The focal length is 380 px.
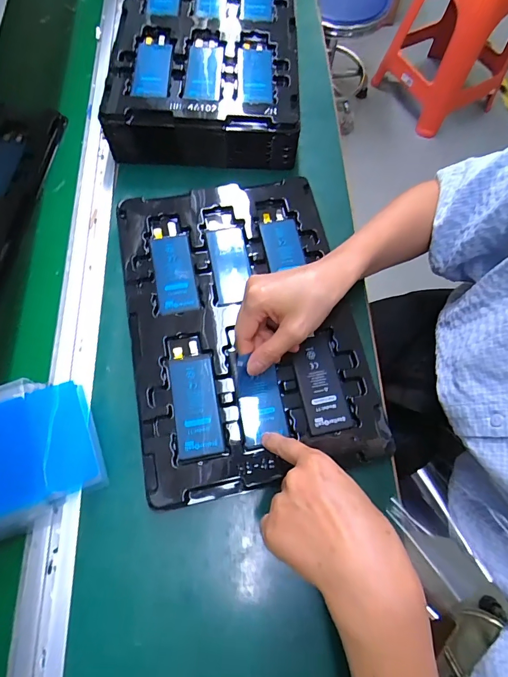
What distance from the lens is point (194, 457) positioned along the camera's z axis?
35.0 centimetres

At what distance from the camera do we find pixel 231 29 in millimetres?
491

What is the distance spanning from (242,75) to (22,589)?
1.916 ft

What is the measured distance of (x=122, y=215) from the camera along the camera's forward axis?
44.0 centimetres

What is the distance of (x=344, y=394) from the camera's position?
0.378 meters

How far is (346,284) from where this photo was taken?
1.126ft

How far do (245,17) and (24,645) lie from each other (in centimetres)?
71.8

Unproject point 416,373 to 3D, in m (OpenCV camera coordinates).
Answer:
(0.205, 0.044, 0.480)

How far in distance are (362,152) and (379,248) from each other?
49.34 inches

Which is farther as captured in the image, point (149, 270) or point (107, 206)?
point (107, 206)

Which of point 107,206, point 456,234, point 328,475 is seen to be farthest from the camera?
point 107,206

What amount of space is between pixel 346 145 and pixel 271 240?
46.74 inches

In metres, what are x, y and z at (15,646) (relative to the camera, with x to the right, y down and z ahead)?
(-0.202, 0.260, 0.323)

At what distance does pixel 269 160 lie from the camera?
485mm

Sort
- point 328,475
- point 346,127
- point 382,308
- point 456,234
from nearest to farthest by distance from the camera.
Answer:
point 328,475 → point 456,234 → point 382,308 → point 346,127

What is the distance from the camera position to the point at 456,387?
1.150 ft

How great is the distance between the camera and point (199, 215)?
17.38 inches

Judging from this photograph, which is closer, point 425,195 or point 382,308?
point 425,195

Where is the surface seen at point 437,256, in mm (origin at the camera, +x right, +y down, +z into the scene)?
(205, -92, 428)

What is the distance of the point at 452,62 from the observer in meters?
1.246

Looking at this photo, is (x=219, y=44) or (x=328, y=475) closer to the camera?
(x=328, y=475)

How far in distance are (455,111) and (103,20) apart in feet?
4.167

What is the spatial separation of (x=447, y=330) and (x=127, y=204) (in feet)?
1.267
